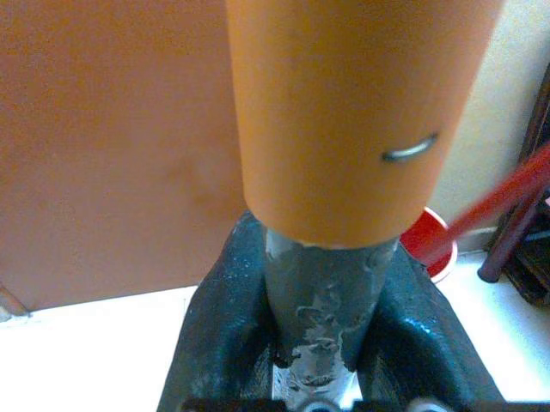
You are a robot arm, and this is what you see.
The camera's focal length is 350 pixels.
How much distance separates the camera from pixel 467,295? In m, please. Estimated at 0.881 m.
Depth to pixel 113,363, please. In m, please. It's 0.787 m away.
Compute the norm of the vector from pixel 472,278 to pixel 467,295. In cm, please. 5.7 cm
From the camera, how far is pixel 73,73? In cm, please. I'd say 54.8 cm.
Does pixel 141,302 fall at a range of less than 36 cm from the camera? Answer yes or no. no
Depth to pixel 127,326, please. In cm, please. Estimated at 84.7 cm.
